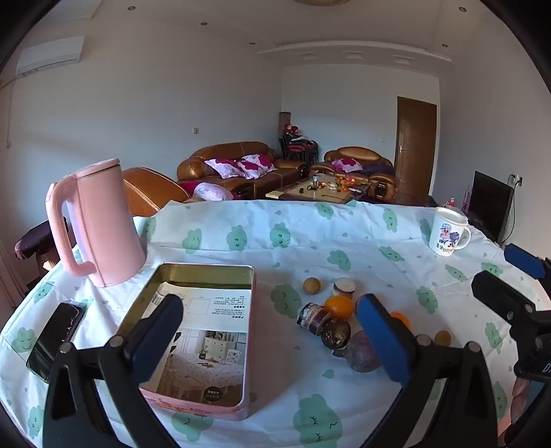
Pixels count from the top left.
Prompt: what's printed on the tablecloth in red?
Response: the print is green, not red

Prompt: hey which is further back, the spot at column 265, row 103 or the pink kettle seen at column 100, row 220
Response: The spot at column 265, row 103.

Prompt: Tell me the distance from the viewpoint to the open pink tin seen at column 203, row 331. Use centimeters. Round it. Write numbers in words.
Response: Twenty-four centimetres.

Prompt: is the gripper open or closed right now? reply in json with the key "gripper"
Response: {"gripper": "open"}

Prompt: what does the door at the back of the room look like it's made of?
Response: brown wood

